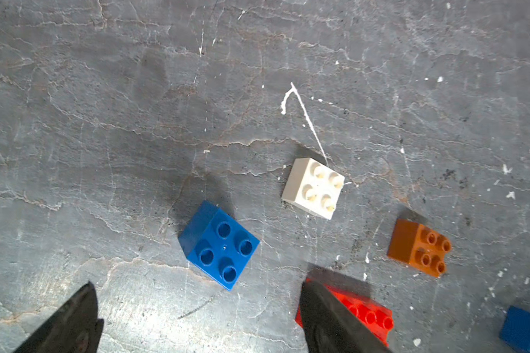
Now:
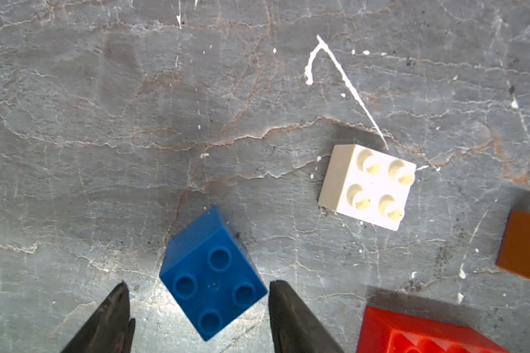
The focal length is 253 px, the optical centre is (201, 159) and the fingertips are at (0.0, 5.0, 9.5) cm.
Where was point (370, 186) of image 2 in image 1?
[317, 186]
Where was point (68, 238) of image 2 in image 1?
[89, 201]
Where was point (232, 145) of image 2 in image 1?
[226, 147]
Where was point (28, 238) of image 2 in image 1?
[54, 197]
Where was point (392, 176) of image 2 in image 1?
[330, 182]
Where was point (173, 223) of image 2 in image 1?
[177, 200]
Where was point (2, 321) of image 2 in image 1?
[17, 268]
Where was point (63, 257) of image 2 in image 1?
[83, 217]
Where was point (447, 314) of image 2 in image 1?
[356, 288]
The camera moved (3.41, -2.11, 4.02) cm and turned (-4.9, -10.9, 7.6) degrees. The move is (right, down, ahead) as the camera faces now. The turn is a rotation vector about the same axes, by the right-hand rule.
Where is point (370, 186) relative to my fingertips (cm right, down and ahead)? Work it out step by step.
In image 1: (317, 186)
Lens distortion: small
Without the rotation = (317, 186) rotated by (4.9, 10.9, -7.6) degrees = (383, 145)
Shift in y = 145 - 186 = -41 px
Pixels from centre = 145 - 159 = -14 px
Depth = (focal length × move down - pixels from centre × move ahead) / shift = (253 × (-2.11) - (-14) × 4.02) / (-41) = (-533.83 - (-56.28)) / (-41) = -477.55 / (-41) = 11.6 cm
Right of the camera = (x - centre x) × depth / focal length = (370 - 201) × 11.6 / 253 = 7.7 cm
Down from the camera = (y - centre y) × depth / focal length = (186 - 159) × 11.6 / 253 = 1.2 cm
From the fingertips = (right, down, depth) - fingertips = (7.7, 1.2, 11.6) - (0.0, 5.0, 9.5) = (7.7, -3.8, 2.1) cm
Would closing now pinch that exact spot? no
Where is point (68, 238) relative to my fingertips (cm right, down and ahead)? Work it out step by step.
In image 1: (89, 201)
Lens distortion: small
Without the rotation = (89, 201) rotated by (4.9, 10.9, -7.6) degrees = (148, 188)
Shift in x = 148 - 68 = 80 px
Pixels from centre = 148 - 201 = -53 px
Depth = (focal length × move right - pixels from centre × move ahead) / shift = (253 × 3.41 - (-53) × 4.02) / 80 = (862.73 - (-213.06)) / 80 = 1075.79 / 80 = 13.4 cm
Right of the camera ≈ -7.0 cm
Down from the camera ≈ 4.0 cm
From the fingertips = (right, down, depth) - fingertips = (-7.0, 4.0, 13.4) - (0.0, 5.0, 9.5) = (-7.0, -1.0, 3.9) cm
Would closing now pinch that exact spot? no
